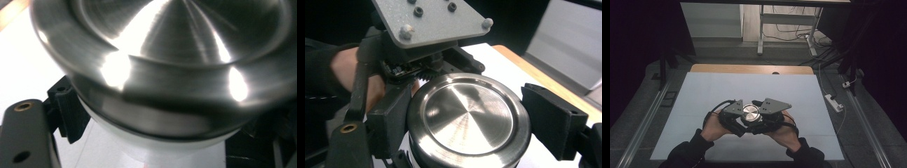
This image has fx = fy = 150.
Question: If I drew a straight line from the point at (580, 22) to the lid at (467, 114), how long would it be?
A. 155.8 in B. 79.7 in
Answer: B.

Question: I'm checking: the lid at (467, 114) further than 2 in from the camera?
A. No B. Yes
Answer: B.

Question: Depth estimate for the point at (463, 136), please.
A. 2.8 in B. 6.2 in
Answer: A.

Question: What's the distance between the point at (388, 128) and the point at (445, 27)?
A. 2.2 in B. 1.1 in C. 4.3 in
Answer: A.

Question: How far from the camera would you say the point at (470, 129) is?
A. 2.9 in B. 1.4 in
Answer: A.

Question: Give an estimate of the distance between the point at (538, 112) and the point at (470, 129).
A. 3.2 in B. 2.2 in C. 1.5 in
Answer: C.

